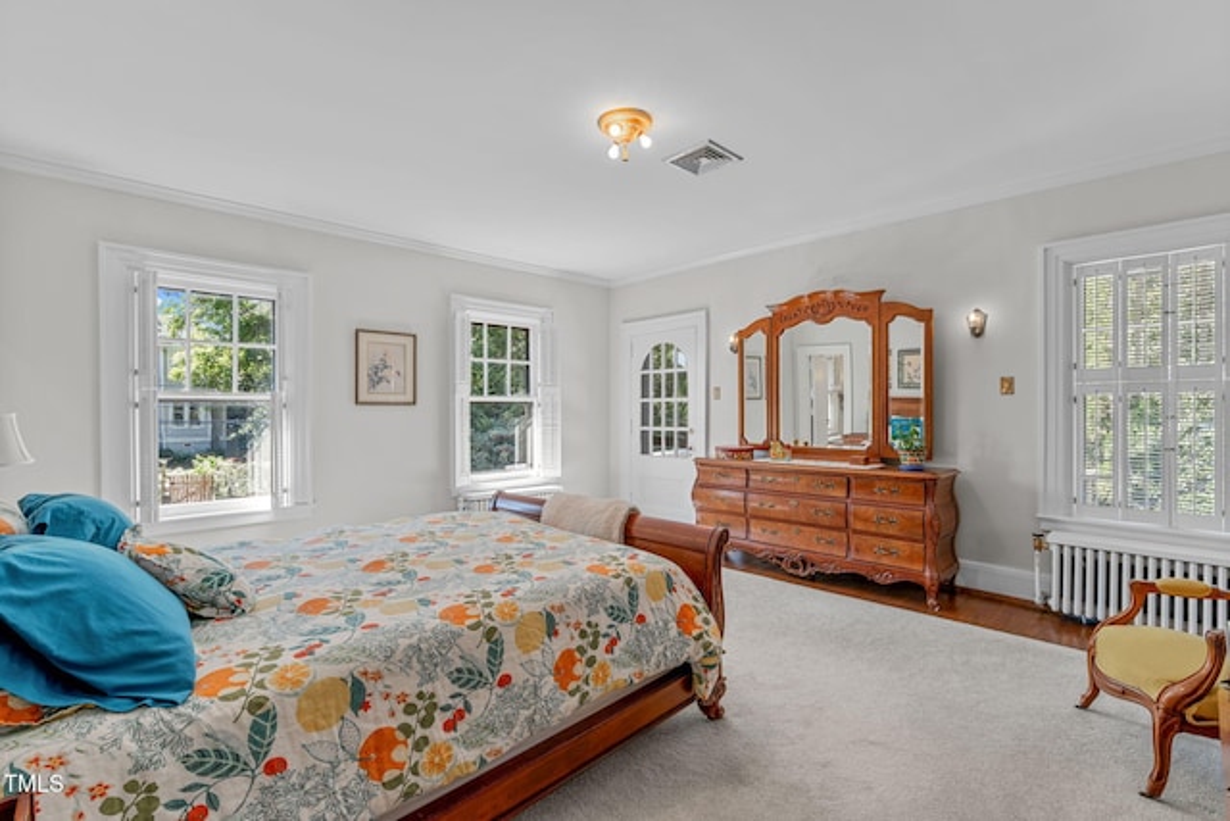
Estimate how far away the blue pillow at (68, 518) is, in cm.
193.5
